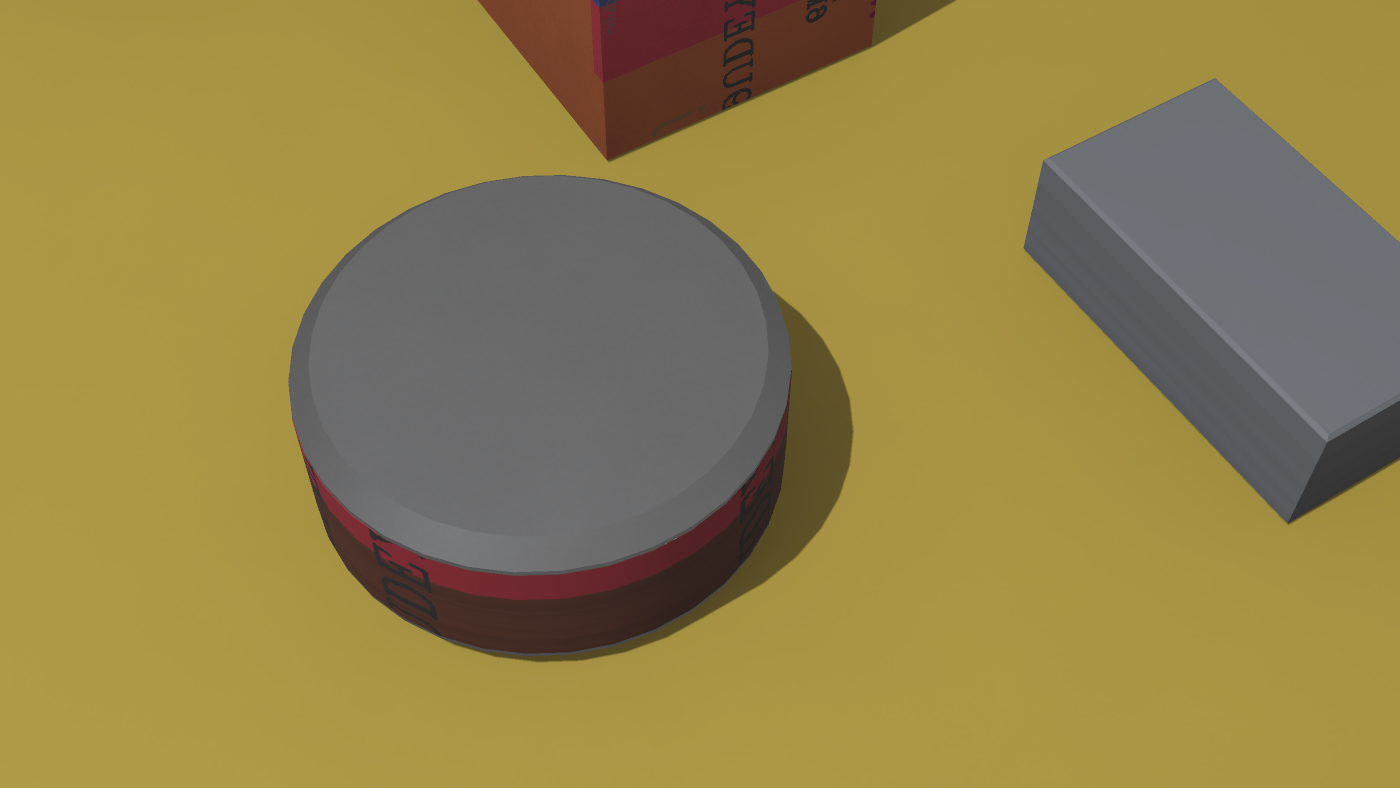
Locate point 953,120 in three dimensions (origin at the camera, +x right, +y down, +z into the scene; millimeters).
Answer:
(54, -58, 389)

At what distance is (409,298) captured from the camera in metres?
0.313

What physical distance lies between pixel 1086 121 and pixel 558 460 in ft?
0.517

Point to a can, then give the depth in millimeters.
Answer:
(543, 412), 299 millimeters

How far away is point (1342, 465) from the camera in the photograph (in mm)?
321

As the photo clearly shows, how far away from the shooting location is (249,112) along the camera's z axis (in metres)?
0.389

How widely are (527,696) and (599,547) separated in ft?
0.120

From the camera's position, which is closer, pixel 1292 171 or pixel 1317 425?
pixel 1317 425

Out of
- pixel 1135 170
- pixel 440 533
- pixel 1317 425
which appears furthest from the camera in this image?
pixel 1135 170

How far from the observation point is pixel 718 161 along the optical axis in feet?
1.251

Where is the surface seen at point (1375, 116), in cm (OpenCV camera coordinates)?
(14.4, -5.9, 39.0)

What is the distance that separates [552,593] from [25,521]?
0.341 ft

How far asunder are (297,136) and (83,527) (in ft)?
0.330

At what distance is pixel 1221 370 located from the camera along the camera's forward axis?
32.5 centimetres

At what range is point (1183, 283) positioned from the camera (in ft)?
1.073

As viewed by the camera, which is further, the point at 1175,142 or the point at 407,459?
the point at 1175,142

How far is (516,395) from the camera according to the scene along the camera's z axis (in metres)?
0.301

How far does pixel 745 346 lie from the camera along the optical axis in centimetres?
30.7
